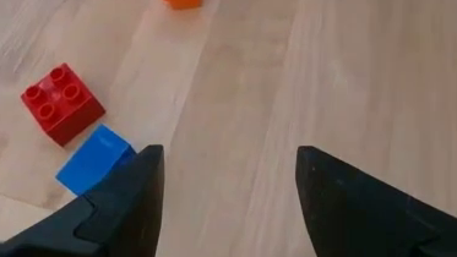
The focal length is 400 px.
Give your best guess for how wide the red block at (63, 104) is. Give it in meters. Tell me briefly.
It's about 0.030 m across.
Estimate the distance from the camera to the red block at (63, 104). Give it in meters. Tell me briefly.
The depth is 0.210 m.
